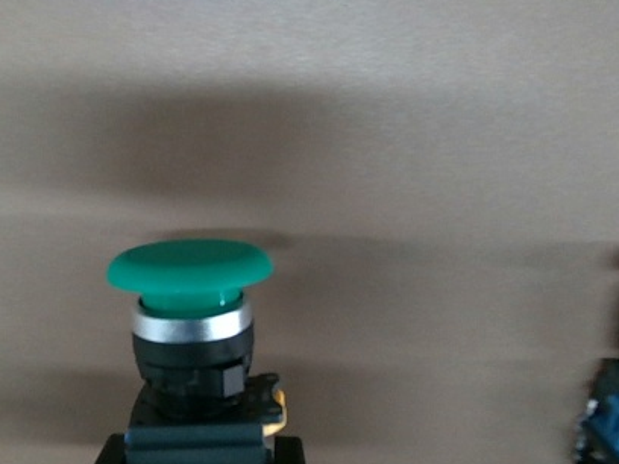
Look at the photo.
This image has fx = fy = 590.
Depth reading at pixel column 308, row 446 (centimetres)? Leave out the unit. 19
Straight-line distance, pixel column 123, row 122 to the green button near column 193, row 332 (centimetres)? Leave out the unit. 7
